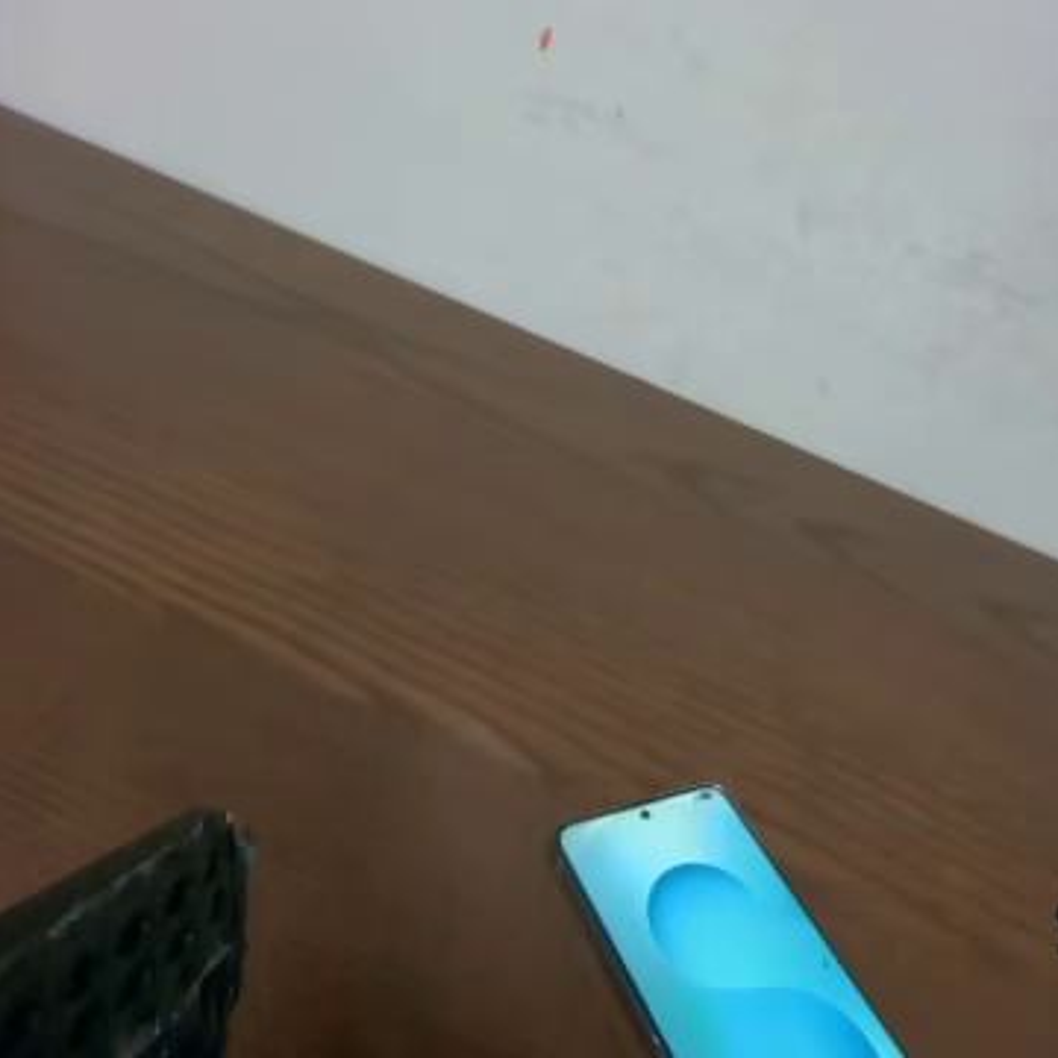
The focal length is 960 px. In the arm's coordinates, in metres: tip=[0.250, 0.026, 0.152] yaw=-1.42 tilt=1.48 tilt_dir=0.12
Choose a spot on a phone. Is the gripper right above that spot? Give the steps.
Phone: at (739, 983)
Spot straight below the gripper: below the image
Offset right in the image ≈ 0.084 m
Offset up in the image ≈ 0.101 m
Image right, in the arm's axes = (cos(yaw), sin(yaw)) = (cos(-1.42), sin(-1.42)) = (0.150, -0.989)
Image up, in the arm's axes = (-sin(yaw), cos(yaw)) = (0.989, 0.150)
Move = offset right × image right + offset up × image up = 0.084 × (0.150, -0.989) + 0.101 × (0.989, 0.150) = (0.112, -0.068) m
Target = tip + move = (0.250, 0.026) + (0.112, -0.068) = (0.362, -0.042) m
Distance to move = √(0.112² + (-0.068)²) = 0.131 m
Lined up (within 0.02 m)? 0.131 ≥ 0.02, so no
